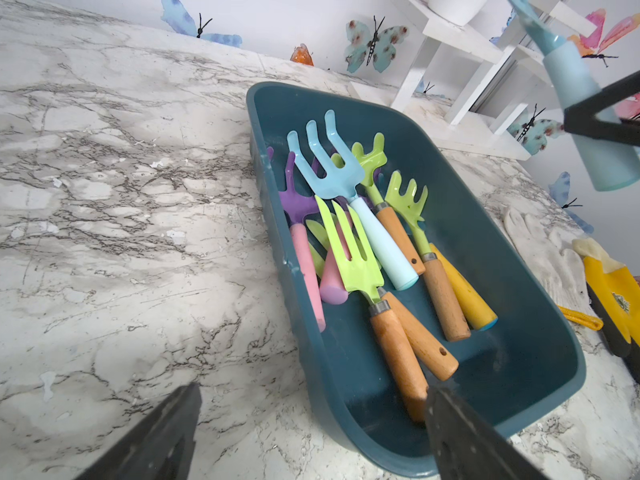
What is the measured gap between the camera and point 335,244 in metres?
0.23

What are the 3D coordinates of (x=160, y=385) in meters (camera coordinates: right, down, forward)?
(-0.103, 0.088, 0.169)

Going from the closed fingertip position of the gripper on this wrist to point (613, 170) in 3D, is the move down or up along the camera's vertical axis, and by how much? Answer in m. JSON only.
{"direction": "up", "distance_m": 0.092}

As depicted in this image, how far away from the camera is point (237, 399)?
18.0 centimetres

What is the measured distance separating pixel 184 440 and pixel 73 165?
0.863ft

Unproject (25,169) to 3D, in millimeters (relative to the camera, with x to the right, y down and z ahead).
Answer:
(-246, -55, 216)

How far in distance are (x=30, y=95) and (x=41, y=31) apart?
127mm

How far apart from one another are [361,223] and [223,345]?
16.0 cm

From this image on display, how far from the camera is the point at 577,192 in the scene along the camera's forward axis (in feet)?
2.02

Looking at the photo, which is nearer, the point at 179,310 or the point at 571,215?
the point at 179,310

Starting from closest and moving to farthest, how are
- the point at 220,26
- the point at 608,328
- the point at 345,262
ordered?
the point at 345,262 < the point at 608,328 < the point at 220,26

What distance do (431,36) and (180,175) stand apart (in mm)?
367

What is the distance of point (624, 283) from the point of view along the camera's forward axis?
42.9cm

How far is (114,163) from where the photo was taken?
25.0cm

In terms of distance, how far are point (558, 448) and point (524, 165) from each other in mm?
642

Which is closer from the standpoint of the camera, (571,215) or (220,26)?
(220,26)

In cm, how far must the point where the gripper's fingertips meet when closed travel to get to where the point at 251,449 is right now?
11.1

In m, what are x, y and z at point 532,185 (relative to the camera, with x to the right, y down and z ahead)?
(0.459, -0.111, 0.600)

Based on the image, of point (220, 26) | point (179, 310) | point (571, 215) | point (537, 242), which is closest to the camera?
point (179, 310)

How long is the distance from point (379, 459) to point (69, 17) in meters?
0.57

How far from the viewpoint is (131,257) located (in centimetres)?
20.8

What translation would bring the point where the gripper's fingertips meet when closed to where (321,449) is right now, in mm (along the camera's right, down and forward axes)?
(3, 81, 86)

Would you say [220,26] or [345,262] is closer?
[345,262]

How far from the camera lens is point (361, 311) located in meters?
0.25

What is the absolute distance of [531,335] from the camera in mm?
255

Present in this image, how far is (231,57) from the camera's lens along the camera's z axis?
45.2 centimetres

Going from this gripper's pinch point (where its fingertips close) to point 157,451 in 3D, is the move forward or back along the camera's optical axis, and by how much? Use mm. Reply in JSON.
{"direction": "back", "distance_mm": 23}
